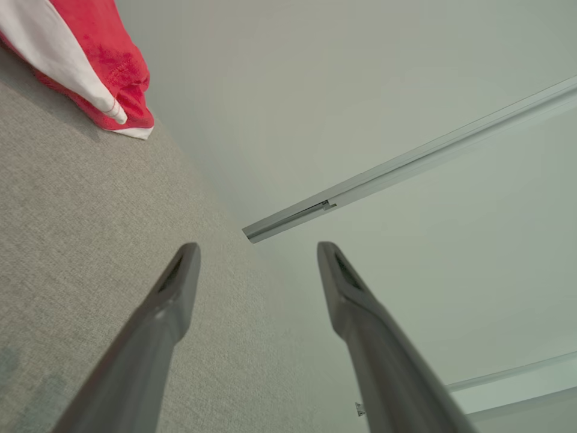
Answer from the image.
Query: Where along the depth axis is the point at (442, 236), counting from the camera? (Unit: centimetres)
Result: 86.6 cm
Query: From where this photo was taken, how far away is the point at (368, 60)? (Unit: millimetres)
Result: 625 mm
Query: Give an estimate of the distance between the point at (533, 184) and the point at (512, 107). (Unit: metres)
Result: 0.236 m
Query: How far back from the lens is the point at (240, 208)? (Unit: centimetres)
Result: 78.8 cm
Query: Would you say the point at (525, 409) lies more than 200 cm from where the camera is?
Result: No
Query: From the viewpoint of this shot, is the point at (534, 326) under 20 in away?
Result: No
